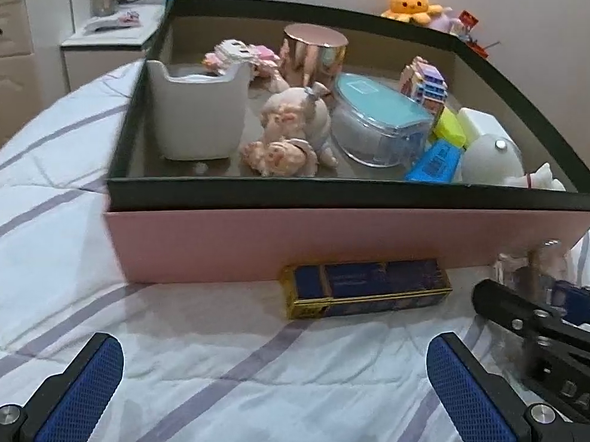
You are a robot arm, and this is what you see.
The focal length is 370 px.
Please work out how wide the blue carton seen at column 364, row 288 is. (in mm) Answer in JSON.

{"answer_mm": 23}

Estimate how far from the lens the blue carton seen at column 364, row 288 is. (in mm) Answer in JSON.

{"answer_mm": 154}

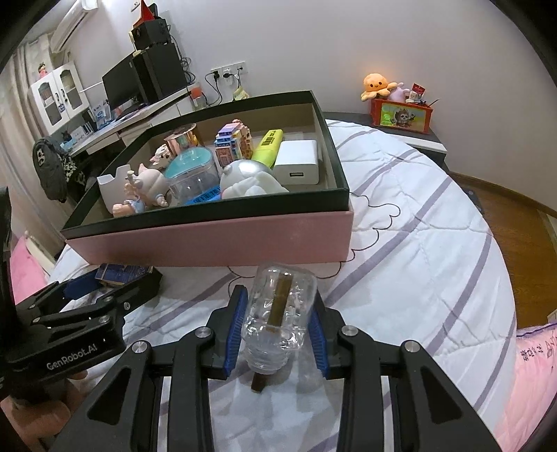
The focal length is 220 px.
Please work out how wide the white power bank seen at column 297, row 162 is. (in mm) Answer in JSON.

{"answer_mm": 38}

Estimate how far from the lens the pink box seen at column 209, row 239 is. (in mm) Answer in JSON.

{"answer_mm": 129}

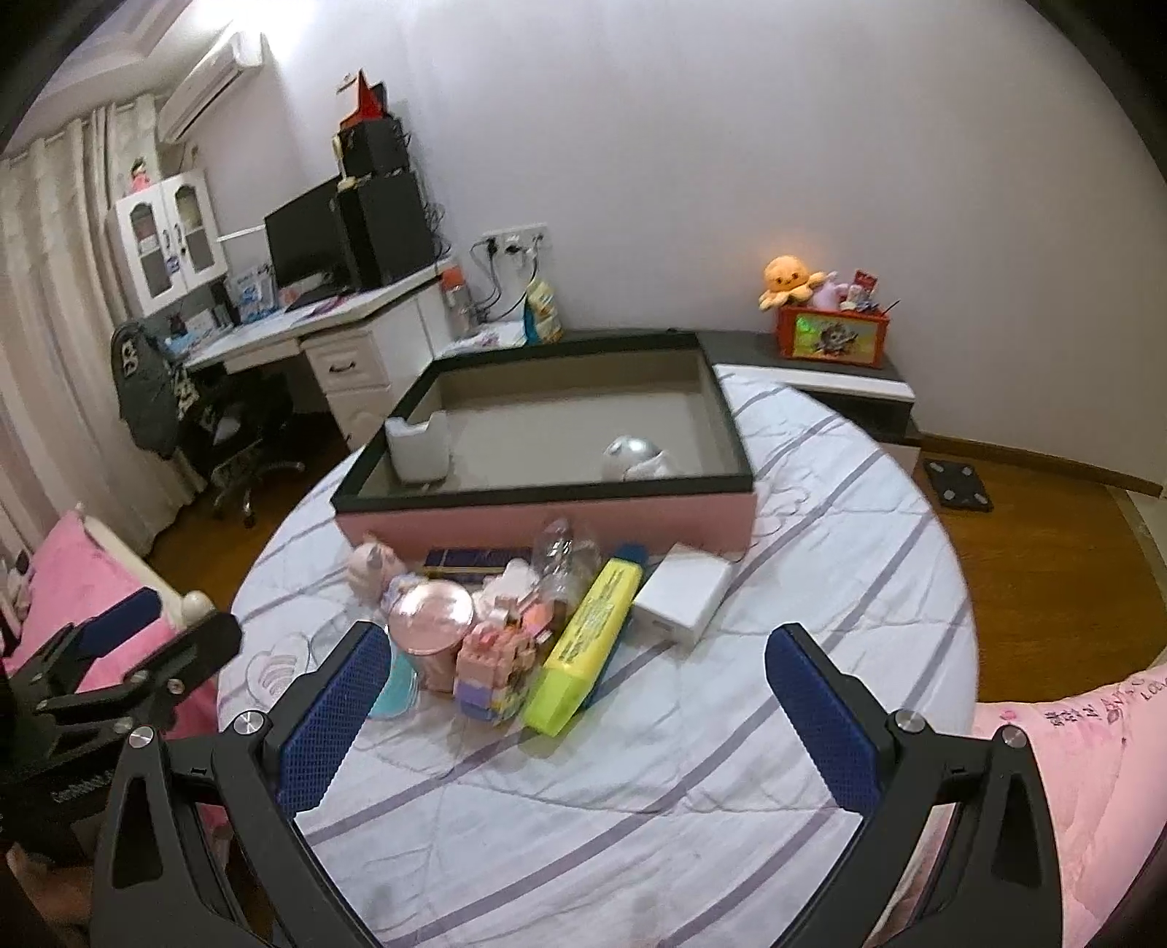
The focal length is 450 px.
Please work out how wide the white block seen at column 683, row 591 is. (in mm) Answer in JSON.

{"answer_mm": 42}

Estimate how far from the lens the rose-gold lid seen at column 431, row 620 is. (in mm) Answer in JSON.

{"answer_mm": 207}

